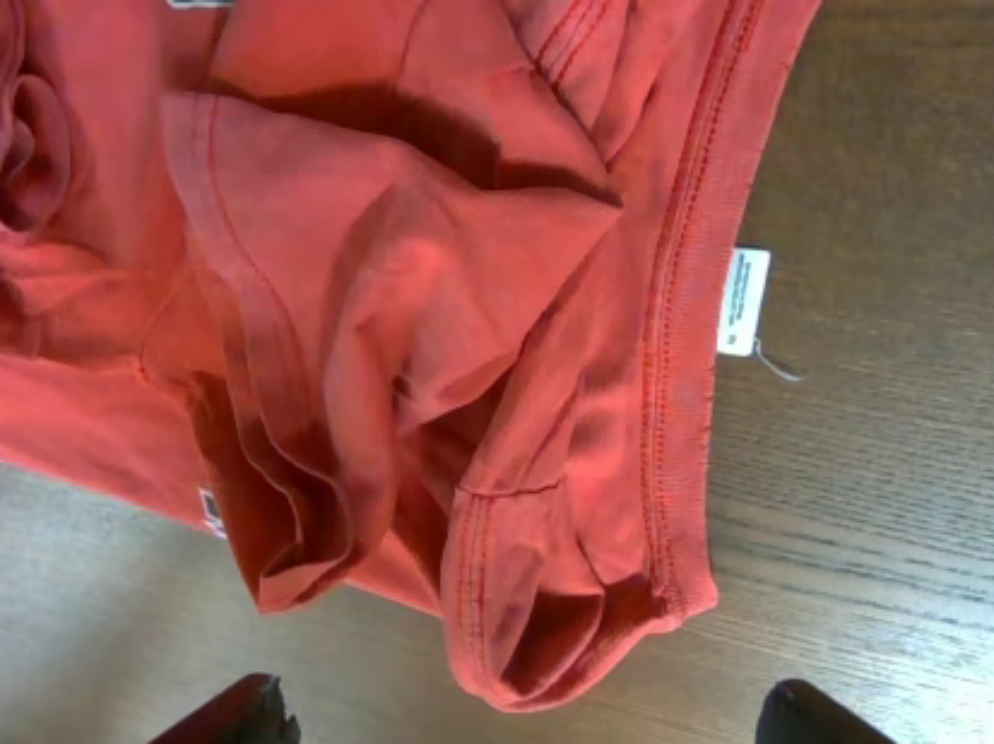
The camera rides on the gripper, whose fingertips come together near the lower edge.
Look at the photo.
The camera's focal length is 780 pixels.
you're the gripper. is the orange-red garment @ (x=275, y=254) less than 30 centimeters from your fingertips?
A. Yes
B. No
A

